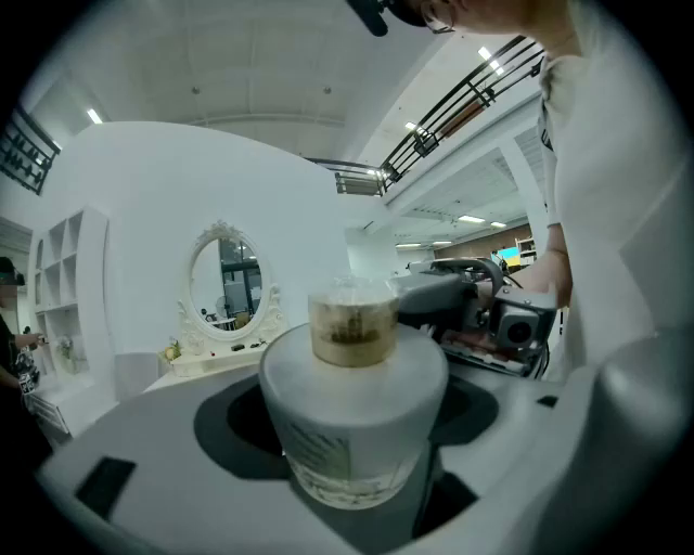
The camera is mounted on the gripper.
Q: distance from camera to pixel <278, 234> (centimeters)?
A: 94.5
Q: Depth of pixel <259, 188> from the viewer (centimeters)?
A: 92.1
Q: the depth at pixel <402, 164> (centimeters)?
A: 272.8
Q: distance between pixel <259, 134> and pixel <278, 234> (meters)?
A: 3.651
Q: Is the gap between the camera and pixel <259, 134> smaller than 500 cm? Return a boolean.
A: True
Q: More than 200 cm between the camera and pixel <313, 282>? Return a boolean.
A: False
